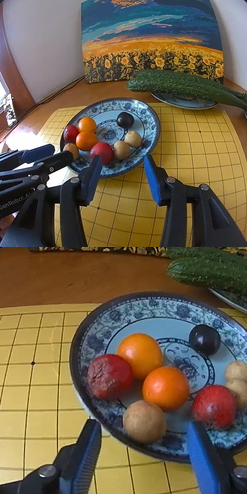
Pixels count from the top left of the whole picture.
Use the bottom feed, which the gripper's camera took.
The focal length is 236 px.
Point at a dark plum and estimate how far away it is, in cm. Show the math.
Location: (204, 339)
Opposite edges: (189, 332), (219, 347)
Apparent size = sqrt((219 - 189)**2 + (347 - 332)**2) = 34 px
Real size ~ 3.0 cm
Distance from the camera = focal length * real size / apparent size = 236 * 3.0 / 34 = 20.8 cm
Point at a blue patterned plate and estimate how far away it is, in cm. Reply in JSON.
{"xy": [114, 330], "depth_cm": 21.1}
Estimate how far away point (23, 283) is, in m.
0.263
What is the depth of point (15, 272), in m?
0.279
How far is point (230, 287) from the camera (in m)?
0.251
